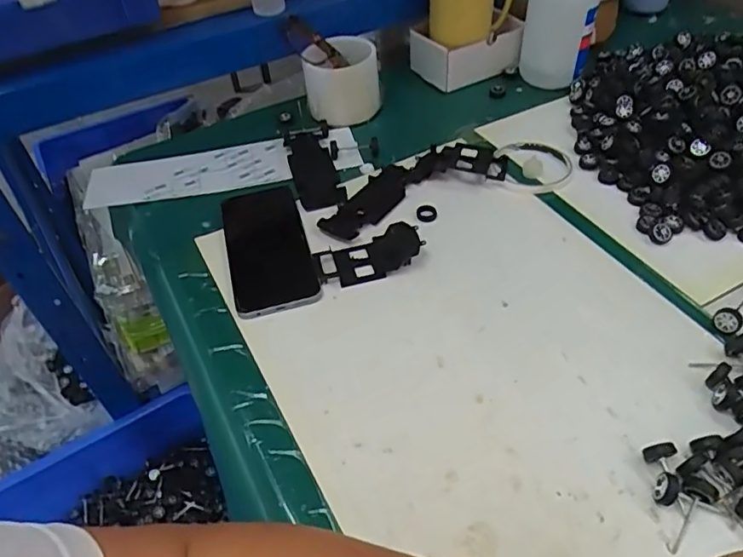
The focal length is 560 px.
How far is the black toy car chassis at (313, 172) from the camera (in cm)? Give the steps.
Edge pixels: (300, 133), (327, 207)
Real span ≈ 8.5 cm
Apparent span = sqrt((327 - 300)^2 + (207 - 133)^2) = 79 px
Distance from the camera = focal length * real span / apparent span = 560 * 8.5 / 79 = 60.3 cm
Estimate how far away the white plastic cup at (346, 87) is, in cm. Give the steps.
Edge pixels: (341, 35), (341, 127)
Real span ≈ 10.6 cm
Apparent span = 127 - 35 = 92 px
Distance from the camera = focal length * real span / apparent span = 560 * 10.6 / 92 = 64.5 cm
